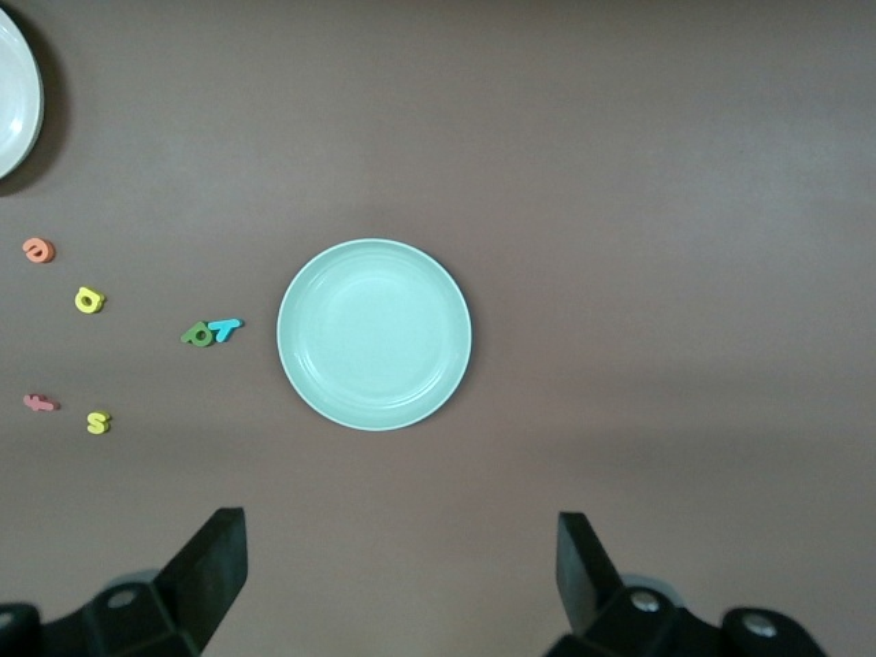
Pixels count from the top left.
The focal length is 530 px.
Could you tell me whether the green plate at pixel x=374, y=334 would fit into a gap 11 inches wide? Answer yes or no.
Yes.
